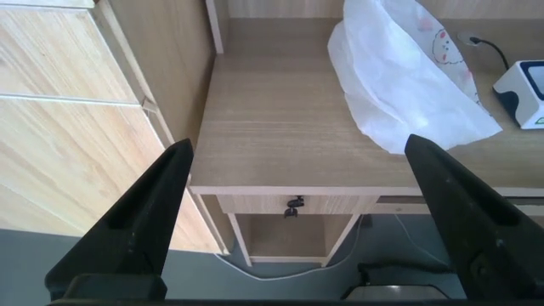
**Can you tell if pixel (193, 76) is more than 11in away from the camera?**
Yes.

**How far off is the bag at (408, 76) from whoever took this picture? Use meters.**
Roughly 0.421m.

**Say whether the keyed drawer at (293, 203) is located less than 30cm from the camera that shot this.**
No.

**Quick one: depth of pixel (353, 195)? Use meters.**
0.482m.

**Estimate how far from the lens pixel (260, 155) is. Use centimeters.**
It's about 46.0cm away.

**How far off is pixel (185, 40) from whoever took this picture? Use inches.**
18.6in from the camera.

